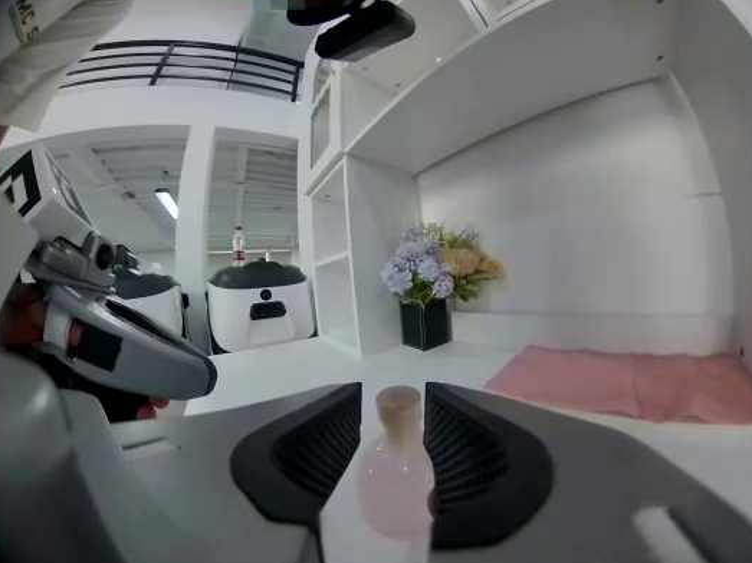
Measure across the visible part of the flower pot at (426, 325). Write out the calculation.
Real span: about 11.9 cm
Edge pixels: (401, 327), (449, 324)
Span in pixels = sqrt((449 - 401)^2 + (327 - 324)^2) = 48 px
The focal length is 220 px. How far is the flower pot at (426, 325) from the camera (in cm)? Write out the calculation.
Depth = focal length * real span / span in pixels = 220 * 11.9 / 48 = 54.5 cm
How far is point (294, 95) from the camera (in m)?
1.738
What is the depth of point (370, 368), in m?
0.429
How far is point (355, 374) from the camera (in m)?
0.403
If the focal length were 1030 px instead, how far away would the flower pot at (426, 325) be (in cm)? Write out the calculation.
Depth = focal length * real span / span in pixels = 1030 * 11.9 / 48 = 255.4 cm
